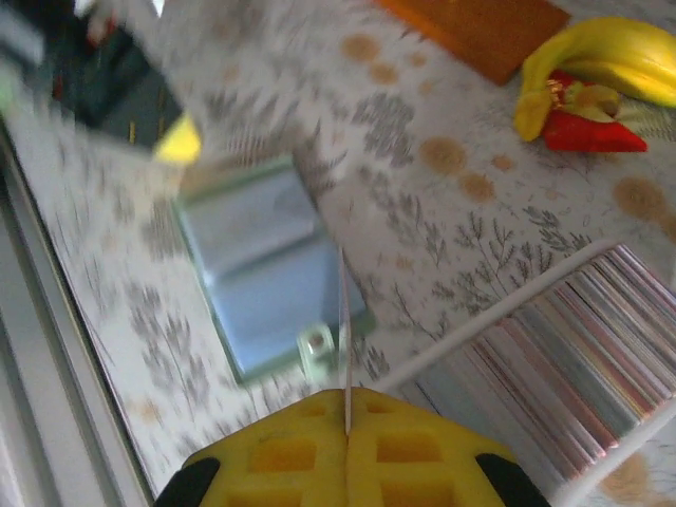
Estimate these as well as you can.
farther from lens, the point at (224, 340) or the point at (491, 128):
the point at (491, 128)
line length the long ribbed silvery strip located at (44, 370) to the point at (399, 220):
27.3 centimetres
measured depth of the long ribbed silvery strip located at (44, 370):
27.2 centimetres
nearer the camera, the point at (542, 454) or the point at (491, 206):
the point at (542, 454)
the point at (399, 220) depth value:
33.2 centimetres
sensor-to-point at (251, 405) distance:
27.2 centimetres
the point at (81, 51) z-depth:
21.5 centimetres
